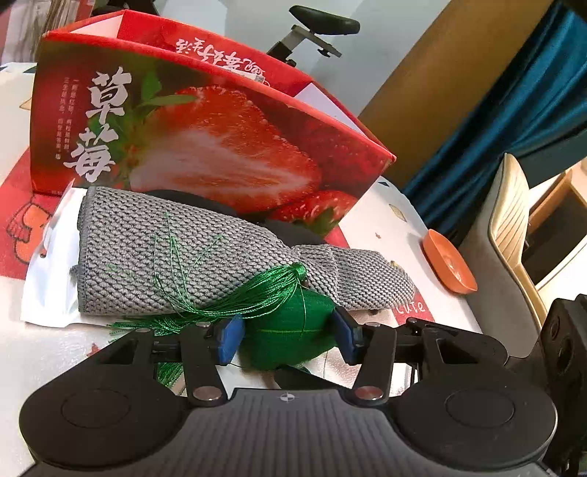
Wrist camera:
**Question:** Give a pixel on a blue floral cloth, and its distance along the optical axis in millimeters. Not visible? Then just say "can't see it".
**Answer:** can't see it

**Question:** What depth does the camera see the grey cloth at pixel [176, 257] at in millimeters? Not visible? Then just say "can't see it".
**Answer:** 137 millimeters

